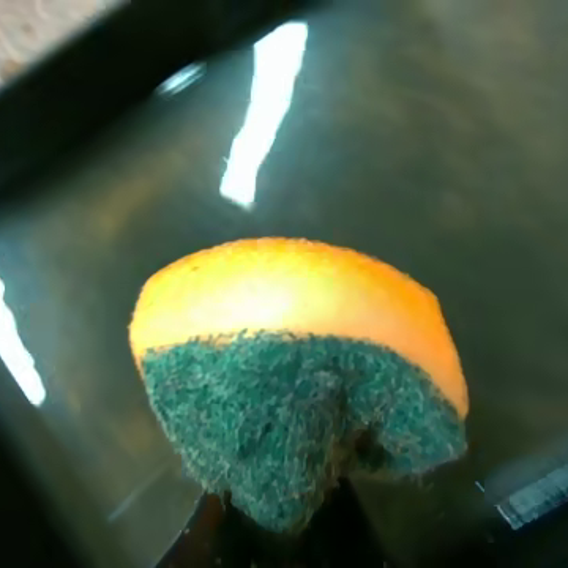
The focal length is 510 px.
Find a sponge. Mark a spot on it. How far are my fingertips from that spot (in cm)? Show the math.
Where the fingertips would meet: at (277, 467), depth ≈ 9.5 cm
Sponge: at (294, 352), depth ≈ 7.2 cm
Ahead = object depth − fingertip depth = 7.2 − 9.5 = -2.3 cm
Right of the fingertips ≈ 0.3 cm
Down from the fingertips ≈ -2.4 cm
Total distance = √(ahead² + right² + down²) = √((-2.3)² + 0.3² + (-2.4)²) = 3.3 cm
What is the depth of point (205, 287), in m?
0.080
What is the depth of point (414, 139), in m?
0.160
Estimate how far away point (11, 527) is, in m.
0.156
